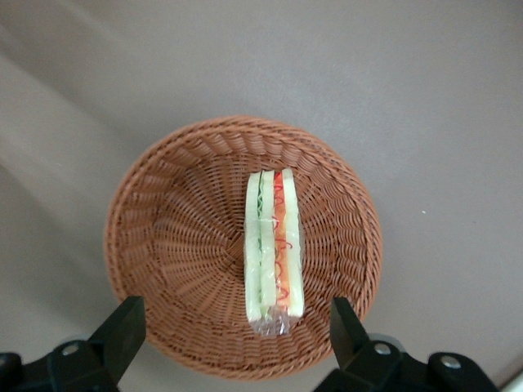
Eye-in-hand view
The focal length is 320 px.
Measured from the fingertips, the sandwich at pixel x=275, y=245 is 12.0 cm away.
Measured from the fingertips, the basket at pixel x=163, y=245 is 23.9 cm away.
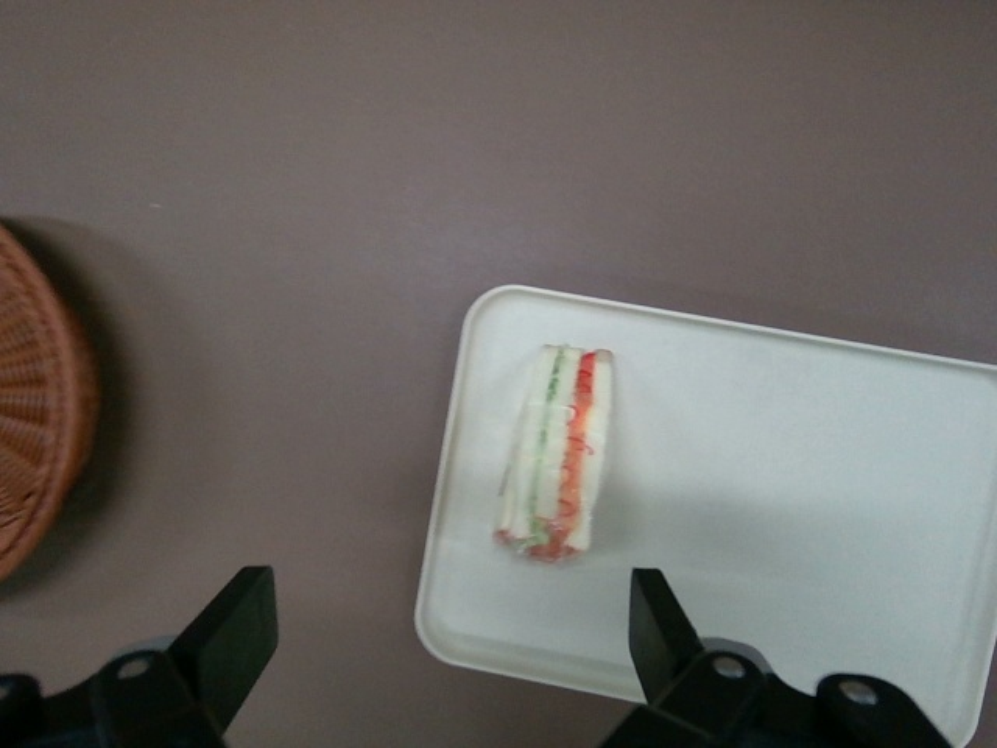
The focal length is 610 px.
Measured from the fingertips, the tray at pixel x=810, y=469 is 32.4 cm away.
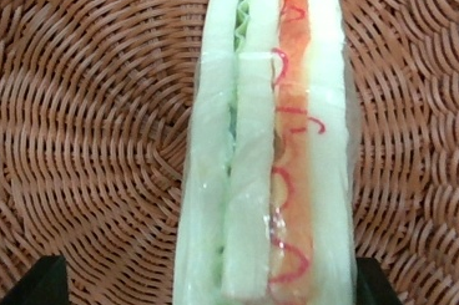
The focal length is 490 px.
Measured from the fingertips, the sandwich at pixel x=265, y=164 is 4.7 cm away.
